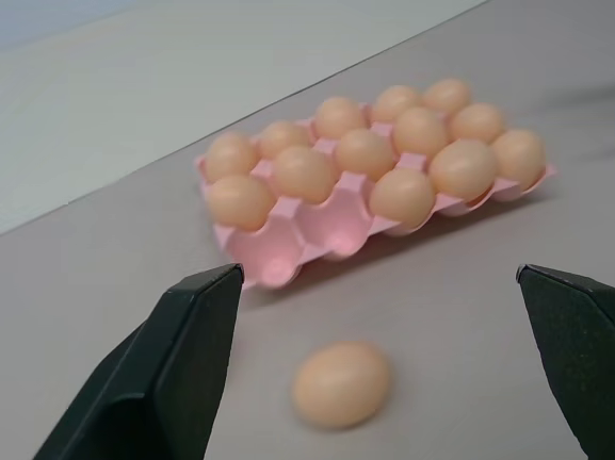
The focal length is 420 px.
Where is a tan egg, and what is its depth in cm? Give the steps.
Location: (342, 383)
Opposite edges: (293, 385), (391, 385)
Span in the image = 391 − 293 = 98 px
Actual span ≈ 4.7 cm
Distance = focal length × actual span ÷ span in the image = 420 × 4.7 ÷ 98 = 20.1 cm
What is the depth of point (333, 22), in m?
0.534
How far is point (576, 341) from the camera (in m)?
0.080
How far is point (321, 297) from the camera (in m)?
0.257
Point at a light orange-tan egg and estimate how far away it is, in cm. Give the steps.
Location: (240, 202)
Opposite edges: (206, 194), (271, 208)
Span in the image = √((271 − 206)² + (208 − 194)²) = 66 px
Actual span ≈ 4.1 cm
Distance = focal length × actual span ÷ span in the image = 420 × 4.1 ÷ 66 = 26.1 cm
